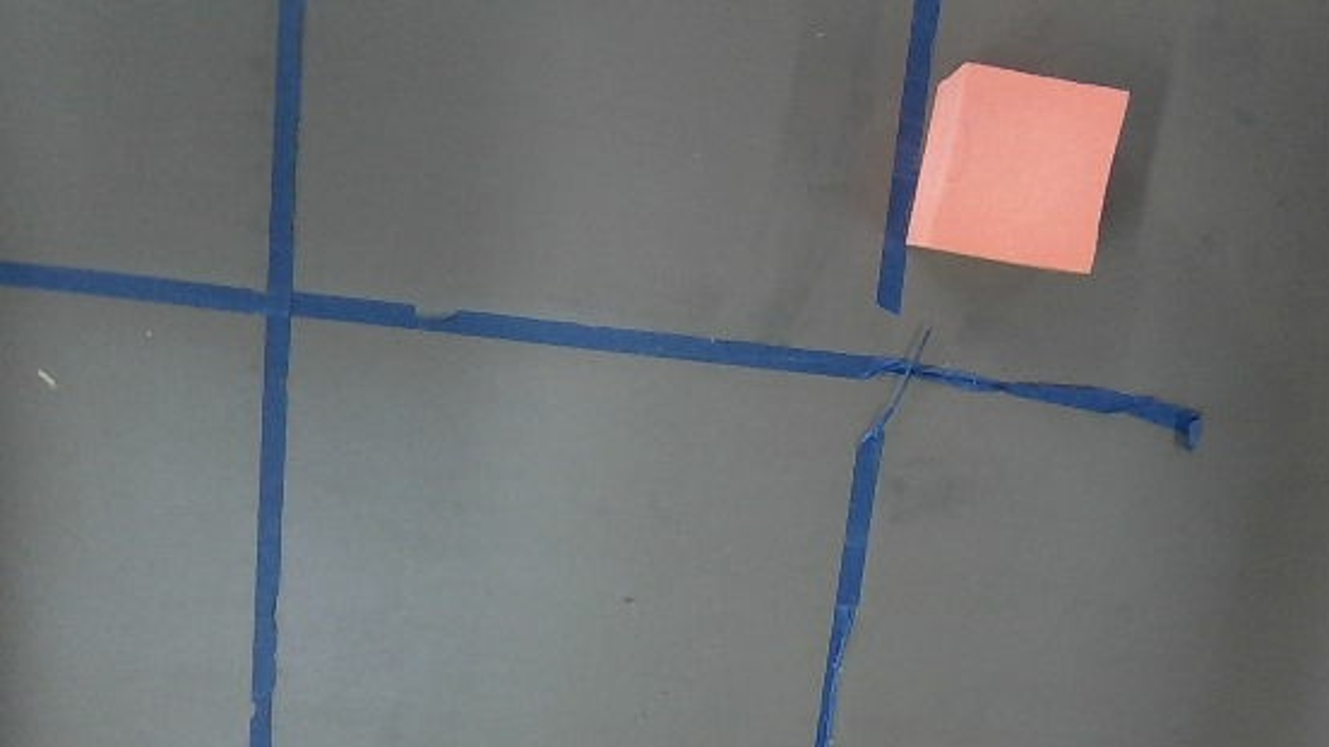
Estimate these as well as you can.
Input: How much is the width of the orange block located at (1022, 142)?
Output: Something like 6.6 centimeters.
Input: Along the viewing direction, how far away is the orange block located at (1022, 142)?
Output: 38.1 centimeters from the camera.
